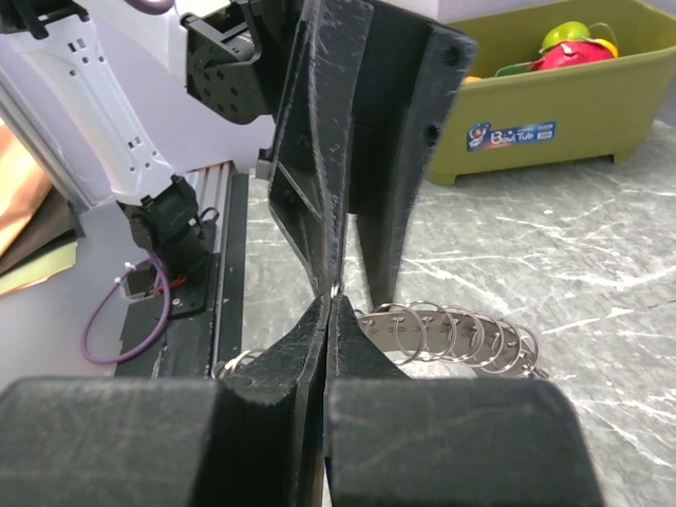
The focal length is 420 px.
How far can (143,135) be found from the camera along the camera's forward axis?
48.0 centimetres

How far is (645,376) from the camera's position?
0.383m

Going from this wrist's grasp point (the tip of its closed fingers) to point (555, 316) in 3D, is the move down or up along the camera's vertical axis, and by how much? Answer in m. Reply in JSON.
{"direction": "down", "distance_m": 0.052}

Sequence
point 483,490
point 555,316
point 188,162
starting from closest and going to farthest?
point 483,490 < point 555,316 < point 188,162

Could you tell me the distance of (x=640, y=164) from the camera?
23.86 inches

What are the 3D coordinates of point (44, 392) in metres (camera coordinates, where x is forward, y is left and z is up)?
(0.034, 0.025, -0.012)

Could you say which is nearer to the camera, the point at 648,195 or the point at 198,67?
the point at 198,67

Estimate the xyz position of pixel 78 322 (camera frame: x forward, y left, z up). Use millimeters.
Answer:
(576, 374, -100)

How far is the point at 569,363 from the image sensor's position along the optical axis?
40.6 centimetres

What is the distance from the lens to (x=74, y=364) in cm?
52.0

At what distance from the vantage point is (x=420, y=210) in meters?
0.622

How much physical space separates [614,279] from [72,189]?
35.53 inches

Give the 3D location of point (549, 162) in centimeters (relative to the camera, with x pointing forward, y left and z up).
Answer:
(61.0, -30.1, 13.2)

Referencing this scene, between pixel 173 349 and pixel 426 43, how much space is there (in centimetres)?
46.6

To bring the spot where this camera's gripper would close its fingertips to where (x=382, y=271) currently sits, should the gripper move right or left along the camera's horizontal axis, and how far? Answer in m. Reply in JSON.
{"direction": "right", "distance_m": 0.020}

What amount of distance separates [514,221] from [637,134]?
0.706 ft

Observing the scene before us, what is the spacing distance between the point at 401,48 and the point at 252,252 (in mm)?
488

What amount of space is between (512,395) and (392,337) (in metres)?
0.127

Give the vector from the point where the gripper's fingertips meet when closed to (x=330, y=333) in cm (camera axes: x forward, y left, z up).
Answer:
(-4.5, -0.1, -0.2)

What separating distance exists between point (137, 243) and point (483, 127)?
491mm

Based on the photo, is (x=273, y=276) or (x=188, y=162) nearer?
(x=273, y=276)

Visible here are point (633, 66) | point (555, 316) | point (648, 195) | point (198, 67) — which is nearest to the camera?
point (198, 67)

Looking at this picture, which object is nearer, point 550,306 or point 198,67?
point 198,67

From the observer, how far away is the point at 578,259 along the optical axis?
49.9cm

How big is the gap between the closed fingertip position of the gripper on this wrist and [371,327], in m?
0.020

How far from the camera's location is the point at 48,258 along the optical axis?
0.703 meters

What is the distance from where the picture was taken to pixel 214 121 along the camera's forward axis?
2.578 feet
